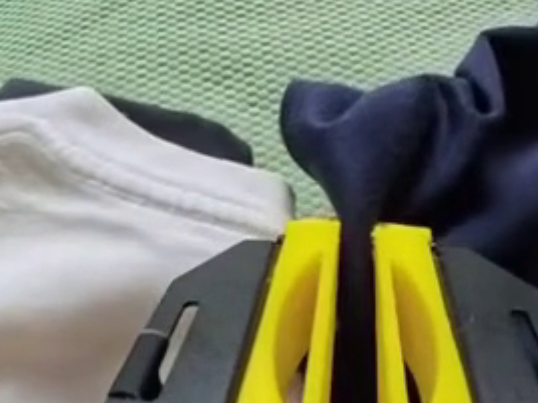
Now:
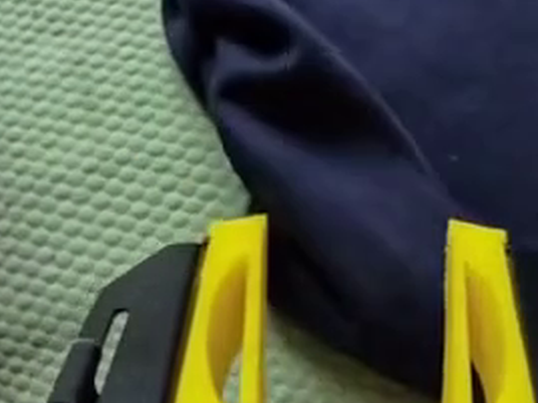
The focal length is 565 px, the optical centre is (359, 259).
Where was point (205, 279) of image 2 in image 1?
moved
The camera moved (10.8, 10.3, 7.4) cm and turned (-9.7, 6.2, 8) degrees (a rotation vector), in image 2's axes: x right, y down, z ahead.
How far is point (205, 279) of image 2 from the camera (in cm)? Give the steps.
In image 1: it moved, so can't triangulate
Depth by eye ≈ 10.3 cm
